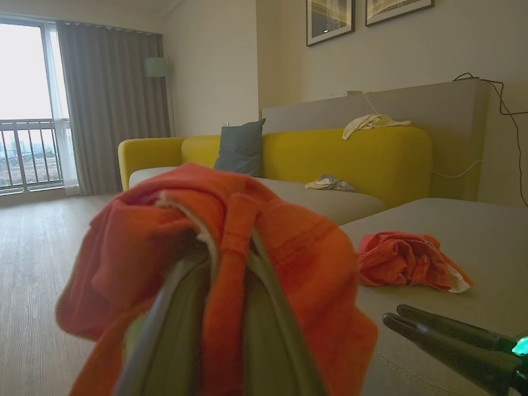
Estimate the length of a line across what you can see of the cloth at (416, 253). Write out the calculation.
Physical size ≈ 9.5 cm
Edges: (414, 285), (418, 234)
Apparent size = √((418 − 414)² + (285 − 234)²) = 51 px
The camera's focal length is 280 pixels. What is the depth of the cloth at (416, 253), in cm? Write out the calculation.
Distance = focal length × physical size / apparent size = 280 × 9.5 / 51 = 52.2 cm
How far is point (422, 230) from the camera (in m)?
0.80
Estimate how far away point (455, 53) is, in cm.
147.4
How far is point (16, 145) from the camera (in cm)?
299.8
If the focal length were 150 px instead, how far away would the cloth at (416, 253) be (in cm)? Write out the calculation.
Distance = focal length × physical size / apparent size = 150 × 9.5 / 51 = 27.9 cm
